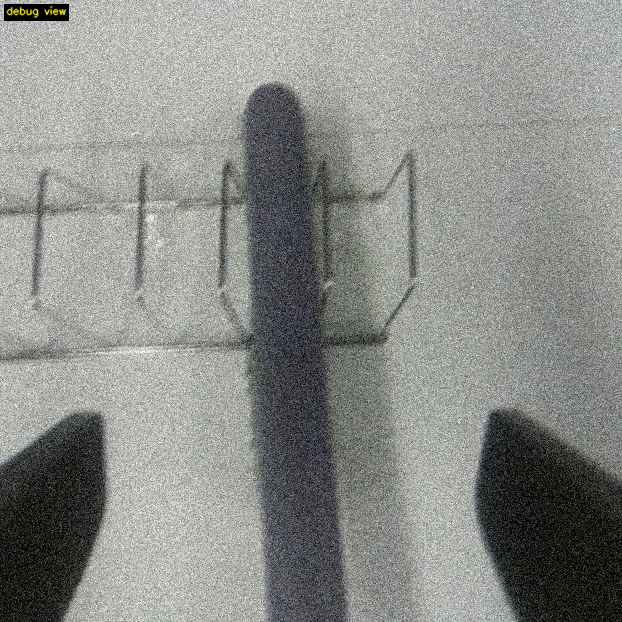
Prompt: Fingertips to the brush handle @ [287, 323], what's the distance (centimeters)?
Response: 13.6 cm

